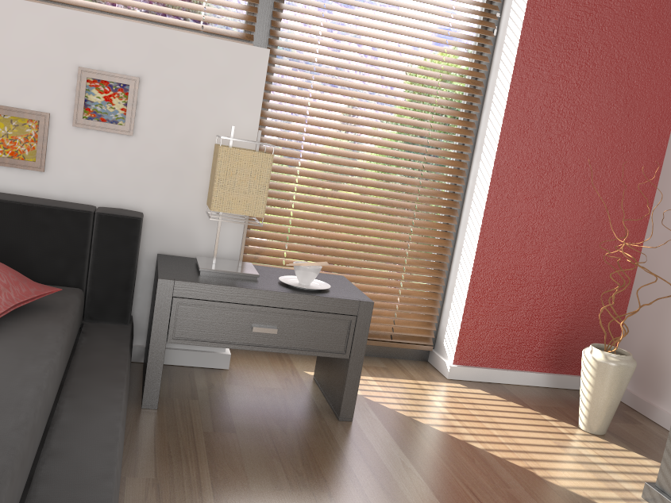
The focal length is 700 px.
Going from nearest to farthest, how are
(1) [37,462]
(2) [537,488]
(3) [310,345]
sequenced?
(1) [37,462] < (2) [537,488] < (3) [310,345]

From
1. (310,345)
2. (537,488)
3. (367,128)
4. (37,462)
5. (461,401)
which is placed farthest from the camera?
(367,128)

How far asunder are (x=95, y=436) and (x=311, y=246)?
1.57 m

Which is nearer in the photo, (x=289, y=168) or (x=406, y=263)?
(x=289, y=168)

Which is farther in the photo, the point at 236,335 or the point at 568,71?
the point at 568,71

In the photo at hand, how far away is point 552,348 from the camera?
3.16 m

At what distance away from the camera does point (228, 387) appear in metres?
2.50

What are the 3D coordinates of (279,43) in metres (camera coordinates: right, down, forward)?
(-0.22, -0.82, 2.80)

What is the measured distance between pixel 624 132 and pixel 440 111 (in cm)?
80

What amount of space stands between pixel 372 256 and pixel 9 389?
1.85m

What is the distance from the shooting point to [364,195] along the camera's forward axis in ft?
10.1

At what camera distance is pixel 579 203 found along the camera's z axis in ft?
10.0

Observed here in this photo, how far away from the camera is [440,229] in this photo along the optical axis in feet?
10.2

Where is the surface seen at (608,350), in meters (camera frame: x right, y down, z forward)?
(1.03, 0.37, 2.66)

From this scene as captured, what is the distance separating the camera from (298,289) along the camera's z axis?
232 cm

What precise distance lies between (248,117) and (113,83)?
1.56 feet

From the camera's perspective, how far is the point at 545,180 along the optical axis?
9.84ft

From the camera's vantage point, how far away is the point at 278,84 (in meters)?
2.89

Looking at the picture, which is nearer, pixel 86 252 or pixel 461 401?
pixel 86 252

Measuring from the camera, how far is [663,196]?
3094 mm

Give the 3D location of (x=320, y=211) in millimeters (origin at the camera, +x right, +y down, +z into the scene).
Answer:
(-64, -168, 2958)

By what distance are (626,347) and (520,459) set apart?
3.80 feet

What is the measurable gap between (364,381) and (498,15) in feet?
5.39
